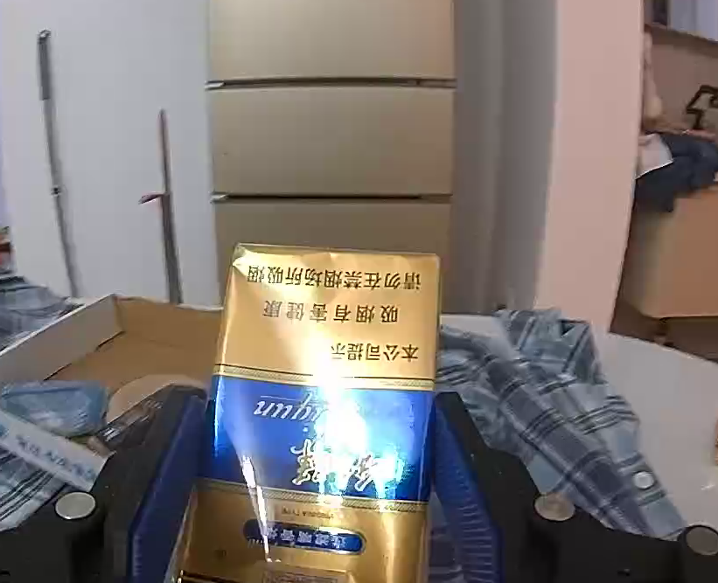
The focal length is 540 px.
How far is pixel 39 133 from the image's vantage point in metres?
1.54

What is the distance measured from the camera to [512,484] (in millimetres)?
87

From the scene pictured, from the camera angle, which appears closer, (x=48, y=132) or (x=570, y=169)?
(x=570, y=169)

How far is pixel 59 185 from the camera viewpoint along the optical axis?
1606mm

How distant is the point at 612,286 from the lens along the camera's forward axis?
1.31 metres

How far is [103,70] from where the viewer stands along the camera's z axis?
147.7cm

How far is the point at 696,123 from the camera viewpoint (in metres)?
1.51

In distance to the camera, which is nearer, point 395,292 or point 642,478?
point 395,292

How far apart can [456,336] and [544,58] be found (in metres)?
1.06

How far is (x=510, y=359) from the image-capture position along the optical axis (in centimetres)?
35.9

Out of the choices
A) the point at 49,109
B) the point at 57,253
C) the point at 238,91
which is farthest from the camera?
the point at 57,253

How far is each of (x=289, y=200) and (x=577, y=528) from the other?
1.11 meters

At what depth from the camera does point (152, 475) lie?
0.08 m

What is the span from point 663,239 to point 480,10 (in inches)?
34.33

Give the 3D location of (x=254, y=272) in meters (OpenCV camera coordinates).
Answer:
(-0.025, -0.005, 0.129)

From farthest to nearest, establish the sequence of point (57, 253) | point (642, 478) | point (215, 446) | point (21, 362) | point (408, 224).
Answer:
point (57, 253), point (408, 224), point (21, 362), point (642, 478), point (215, 446)

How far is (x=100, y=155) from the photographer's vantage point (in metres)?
1.58

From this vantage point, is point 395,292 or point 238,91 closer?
point 395,292

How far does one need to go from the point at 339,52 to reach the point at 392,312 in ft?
3.38

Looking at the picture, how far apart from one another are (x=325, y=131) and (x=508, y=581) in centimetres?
108.7

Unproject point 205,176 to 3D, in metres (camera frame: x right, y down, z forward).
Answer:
(-0.478, -0.362, 1.615)

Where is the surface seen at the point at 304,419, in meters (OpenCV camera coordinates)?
(-0.011, 0.028, 0.114)

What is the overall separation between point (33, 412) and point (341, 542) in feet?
0.96
